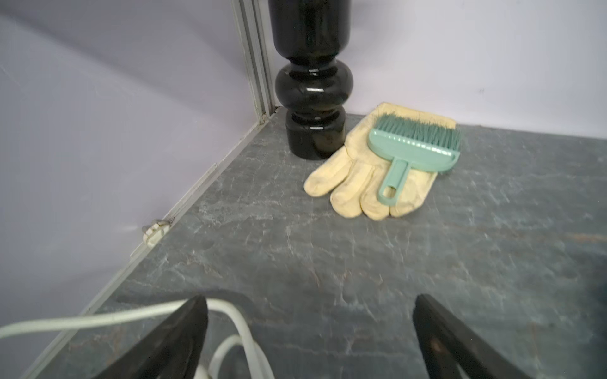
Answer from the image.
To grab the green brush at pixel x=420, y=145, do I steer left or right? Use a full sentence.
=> Relative to the end effector, the green brush at pixel x=420, y=145 falls on the right.
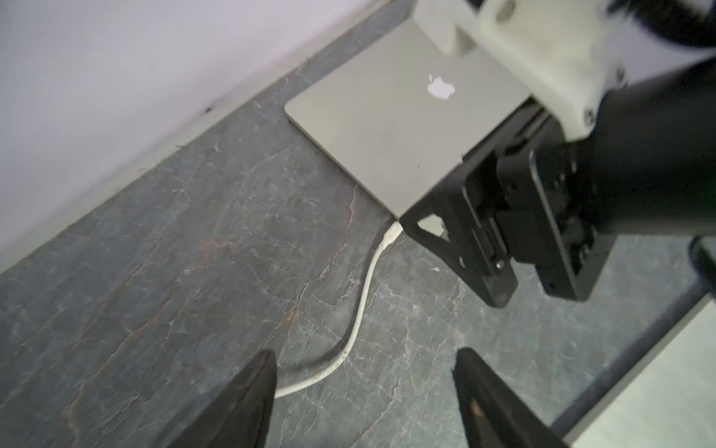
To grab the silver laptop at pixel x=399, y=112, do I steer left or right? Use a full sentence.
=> Relative to the end effector, the silver laptop at pixel x=399, y=112 falls on the right.
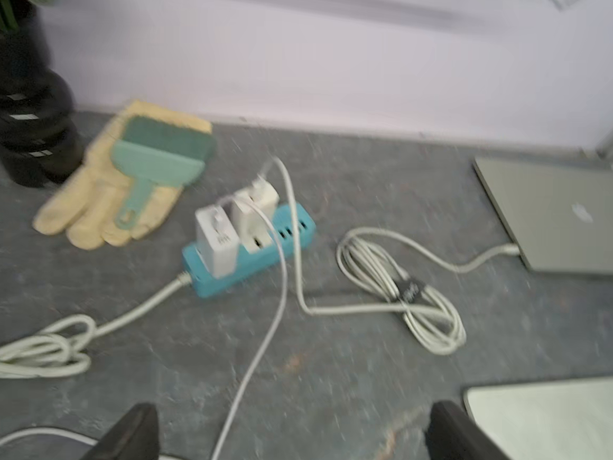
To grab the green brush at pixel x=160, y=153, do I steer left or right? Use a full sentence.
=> Relative to the end effector, the green brush at pixel x=160, y=153 falls on the left.
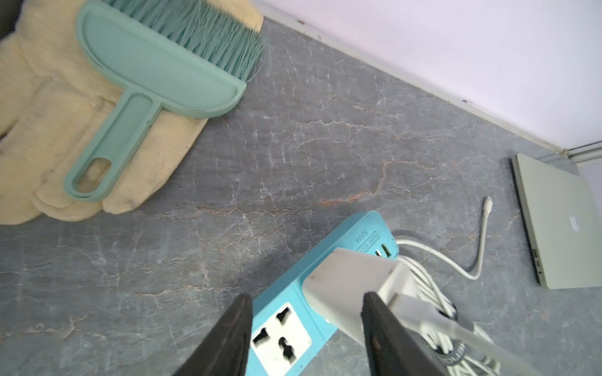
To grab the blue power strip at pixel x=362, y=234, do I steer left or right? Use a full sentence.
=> Relative to the end effector, the blue power strip at pixel x=362, y=234 falls on the right.
